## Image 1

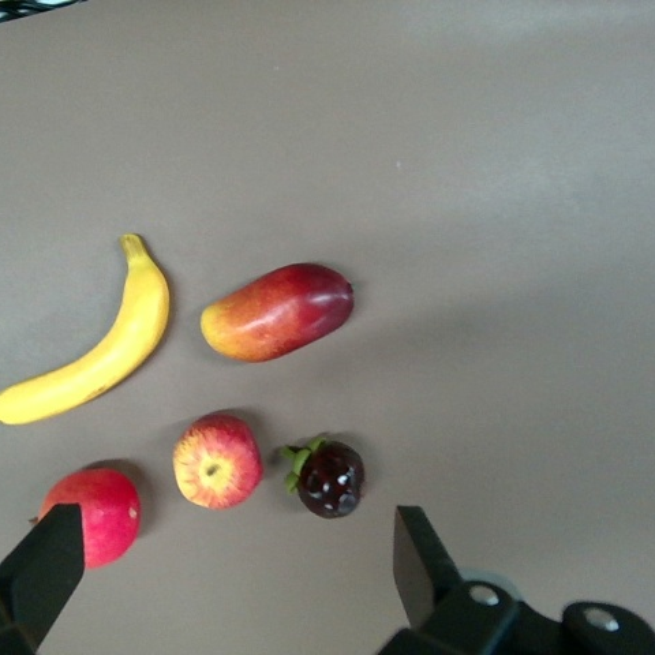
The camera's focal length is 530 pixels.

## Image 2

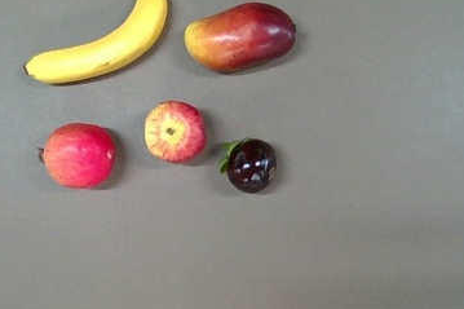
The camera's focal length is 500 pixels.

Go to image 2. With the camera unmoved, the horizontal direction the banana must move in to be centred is right.
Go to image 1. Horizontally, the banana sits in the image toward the left.
